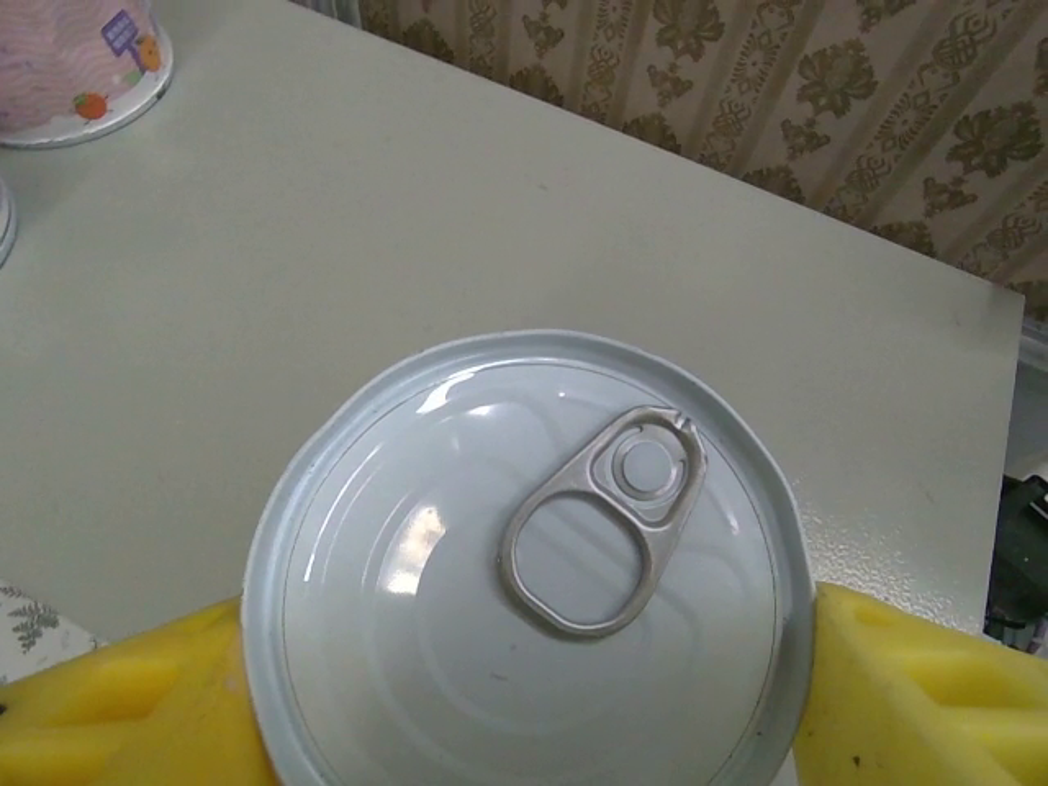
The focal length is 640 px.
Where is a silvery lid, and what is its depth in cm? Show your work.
Position in the image: (529, 569)
Edges: (249, 558), (804, 558)
Size in the image = 804 - 249 = 555 px
Physical size ≈ 7.2 cm
Depth = focal length · physical size / size in the image = 640 · 7.2 / 555 = 8.3 cm
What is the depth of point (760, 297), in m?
0.198
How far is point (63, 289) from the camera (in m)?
0.180
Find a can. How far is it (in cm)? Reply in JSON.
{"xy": [85, 64], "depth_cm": 19.0}
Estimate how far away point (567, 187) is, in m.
0.213
